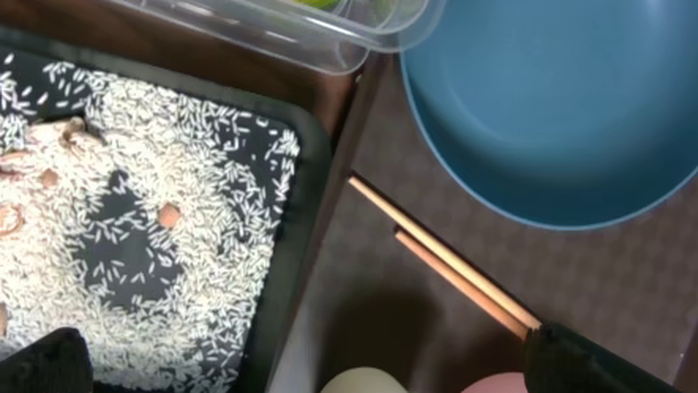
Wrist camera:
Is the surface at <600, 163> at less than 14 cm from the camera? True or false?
False.
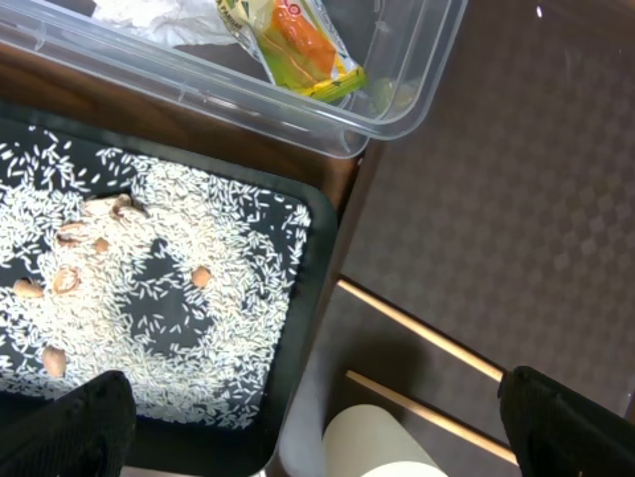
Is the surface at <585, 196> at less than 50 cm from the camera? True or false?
True.
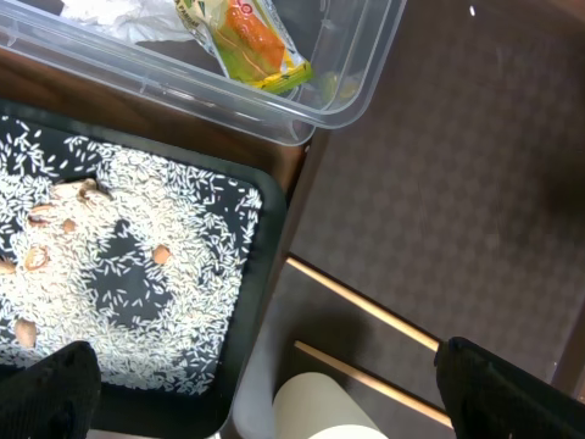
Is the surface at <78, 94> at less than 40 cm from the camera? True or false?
True.
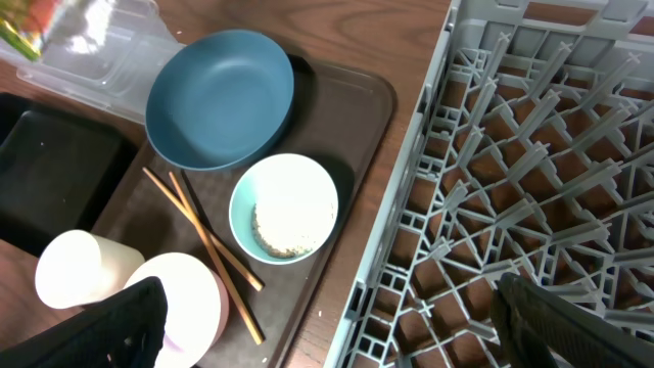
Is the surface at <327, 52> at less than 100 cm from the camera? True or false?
True.
